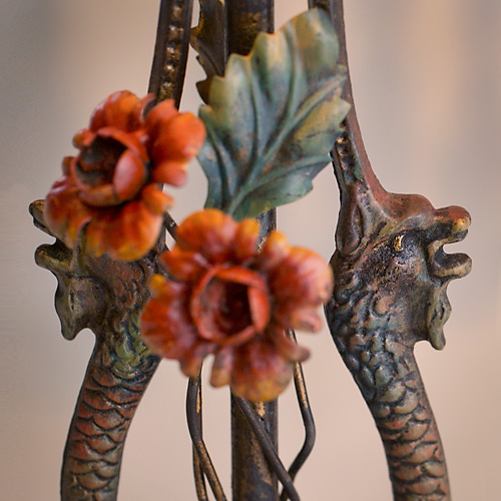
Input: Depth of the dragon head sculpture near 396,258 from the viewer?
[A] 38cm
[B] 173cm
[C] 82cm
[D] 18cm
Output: [A] 38cm
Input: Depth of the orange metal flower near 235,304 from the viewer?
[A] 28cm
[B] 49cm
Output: [A] 28cm
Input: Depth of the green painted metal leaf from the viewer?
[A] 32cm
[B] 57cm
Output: [A] 32cm
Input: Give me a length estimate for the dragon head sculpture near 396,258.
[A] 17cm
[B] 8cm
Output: [B] 8cm
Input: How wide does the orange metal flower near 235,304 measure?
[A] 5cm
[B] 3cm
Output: [A] 5cm
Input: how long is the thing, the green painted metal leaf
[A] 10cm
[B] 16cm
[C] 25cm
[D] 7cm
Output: [D] 7cm
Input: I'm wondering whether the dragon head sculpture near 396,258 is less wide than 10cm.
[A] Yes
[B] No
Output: [A] Yes
